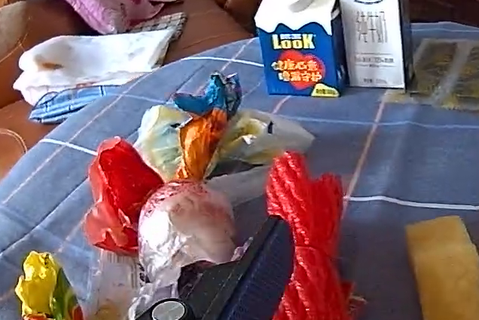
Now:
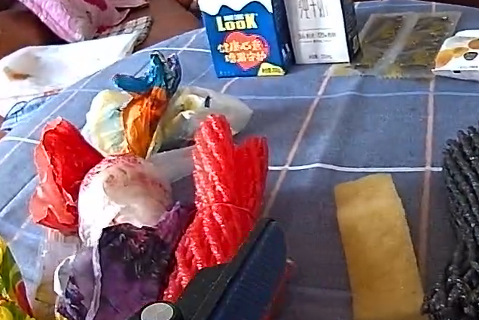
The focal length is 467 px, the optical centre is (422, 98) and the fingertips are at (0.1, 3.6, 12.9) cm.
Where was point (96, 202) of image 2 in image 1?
[160, 231]
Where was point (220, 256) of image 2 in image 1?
[305, 299]
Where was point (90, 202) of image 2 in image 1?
[154, 230]
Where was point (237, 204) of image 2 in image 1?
[318, 247]
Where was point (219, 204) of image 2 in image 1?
[302, 247]
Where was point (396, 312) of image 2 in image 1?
out of view
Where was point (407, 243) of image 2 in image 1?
out of view
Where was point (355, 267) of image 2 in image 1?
[430, 308]
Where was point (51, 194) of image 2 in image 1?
[107, 215]
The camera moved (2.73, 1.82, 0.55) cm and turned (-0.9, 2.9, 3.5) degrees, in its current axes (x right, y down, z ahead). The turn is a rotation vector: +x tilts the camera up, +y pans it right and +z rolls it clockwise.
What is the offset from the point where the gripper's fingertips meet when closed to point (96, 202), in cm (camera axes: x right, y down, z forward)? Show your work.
Same point in image 1: (160, 231)
Lens distortion: too large to triangulate
Depth ≈ 18.3 cm
Right of the camera ≈ -16.0 cm
Down from the camera ≈ 5.1 cm
From the fingertips = (right, down, depth) − fingertips = (-16.0, 5.1, 18.3) − (0.1, 3.6, 12.9) = (-16.1, 1.5, 5.4) cm
Is that point where the fingertips would close? no
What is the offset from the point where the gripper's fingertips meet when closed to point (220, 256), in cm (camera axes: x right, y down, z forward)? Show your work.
Same point in image 1: (305, 299)
Lens distortion: too large to triangulate
Depth ≈ 15.2 cm
Right of the camera ≈ -7.4 cm
Down from the camera ≈ 5.8 cm
From the fingertips = (right, down, depth) − fingertips = (-7.4, 5.8, 15.2) − (0.1, 3.6, 12.9) = (-7.5, 2.2, 2.3) cm
Is that point where the fingertips would close? no
